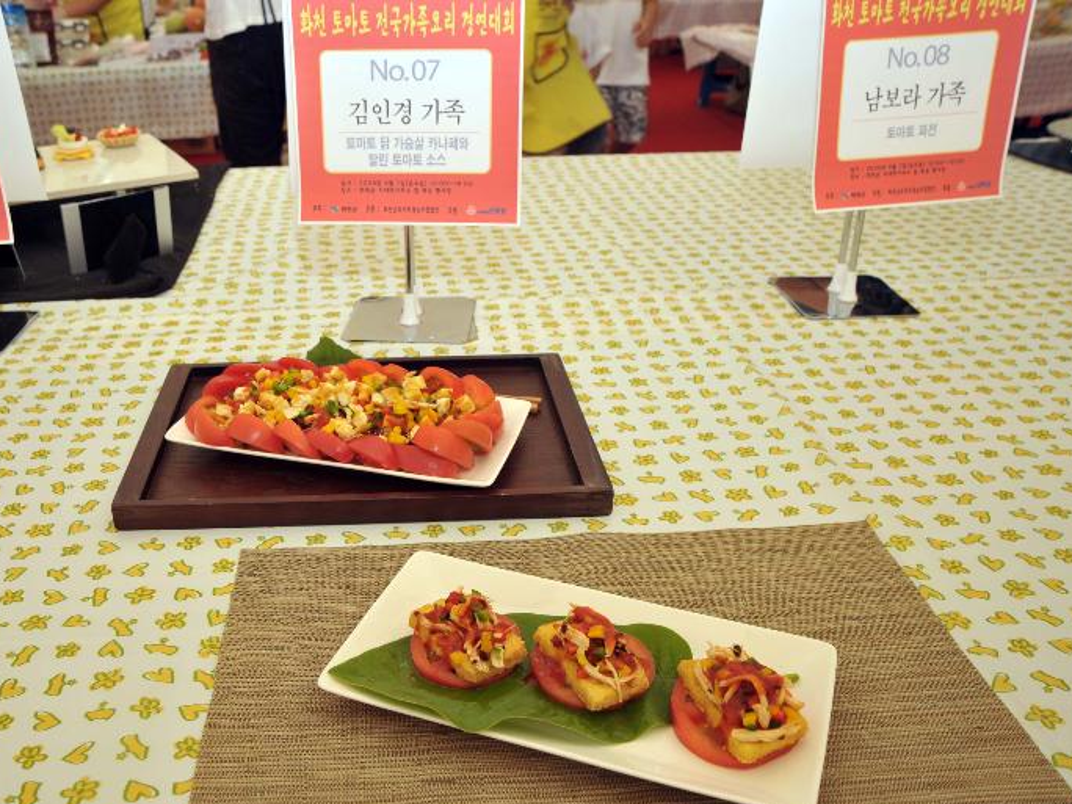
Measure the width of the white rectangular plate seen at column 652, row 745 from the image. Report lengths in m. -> Roughly 0.098m.
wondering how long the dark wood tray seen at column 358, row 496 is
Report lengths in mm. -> Roughly 356mm.
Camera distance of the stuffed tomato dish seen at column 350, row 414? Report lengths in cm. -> Roughly 99.2cm.
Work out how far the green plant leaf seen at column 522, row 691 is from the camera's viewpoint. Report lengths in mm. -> Roughly 766mm.
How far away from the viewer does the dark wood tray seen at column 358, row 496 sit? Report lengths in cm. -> Roughly 95.8cm.
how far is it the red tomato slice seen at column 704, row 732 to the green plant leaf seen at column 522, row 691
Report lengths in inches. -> Roughly 4.1in.
